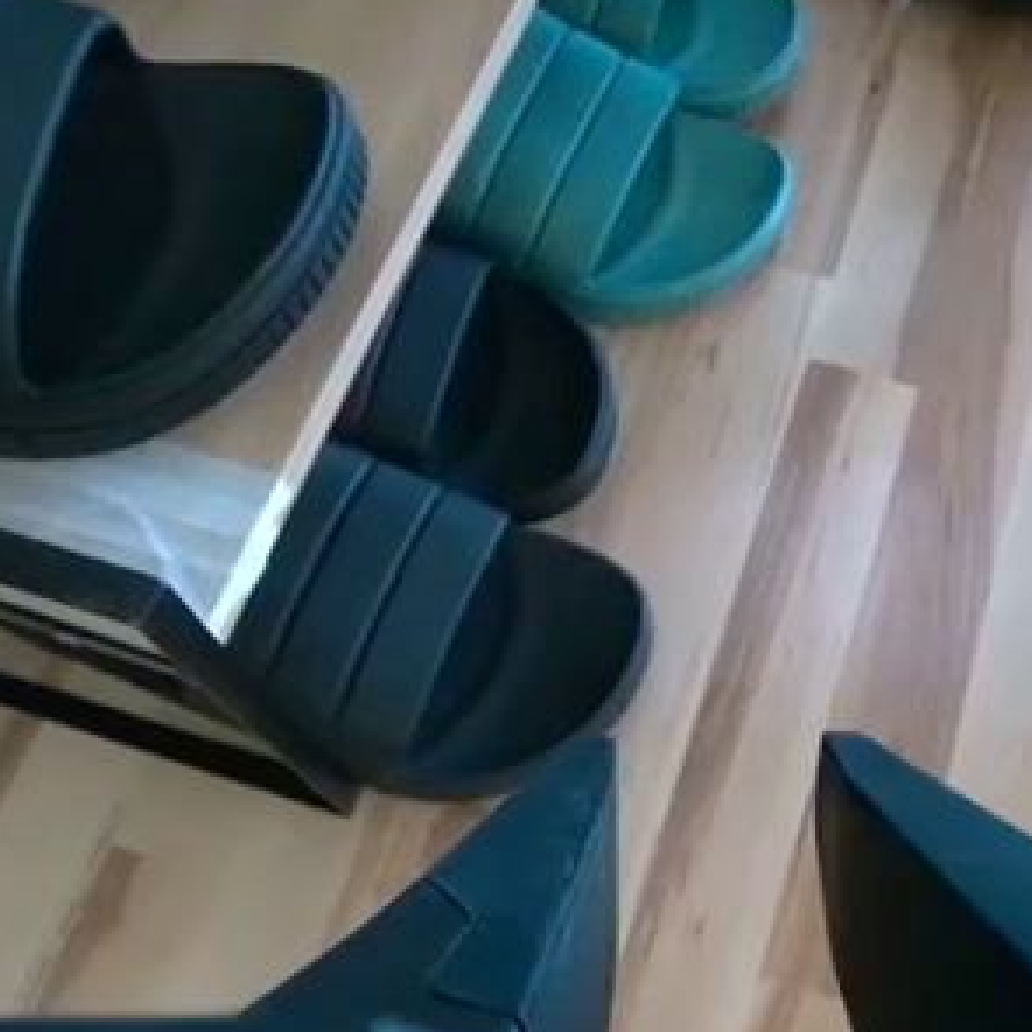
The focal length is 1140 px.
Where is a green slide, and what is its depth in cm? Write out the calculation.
Position in the image: (620, 194)
Endpoints: (566, 304), (678, 86)
Size in pixels = √((678 − 566)² + (304 − 86)²) = 245 px
Actual size ≈ 10.1 cm
Depth = focal length × actual size ÷ size in pixels = 1140 × 10.1 ÷ 245 = 47.0 cm
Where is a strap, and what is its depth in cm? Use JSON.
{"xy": [435, 316], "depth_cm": 40.4}
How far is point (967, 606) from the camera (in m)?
0.413
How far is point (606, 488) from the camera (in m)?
0.434
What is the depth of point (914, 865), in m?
0.079
